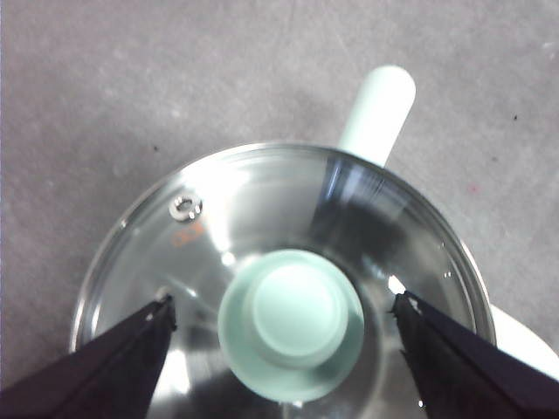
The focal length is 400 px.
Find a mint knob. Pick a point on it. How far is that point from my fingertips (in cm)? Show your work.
Where the fingertips would meet: at (289, 305), depth ≈ 12.3 cm
Mint knob: at (295, 310), depth ≈ 11.3 cm
Ahead = object depth − fingertip depth = 11.3 − 12.3 = -1.0 cm
Right of the fingertips ≈ 0.2 cm
Down from the fingertips ≈ -0.1 cm
Straight-line distance = √(ahead² + right² + down²) = √((-1.0)² + 0.2² + (-0.1)²) = 1.0 cm
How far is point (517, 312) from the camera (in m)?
0.30
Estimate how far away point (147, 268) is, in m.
0.16
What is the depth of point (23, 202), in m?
0.32
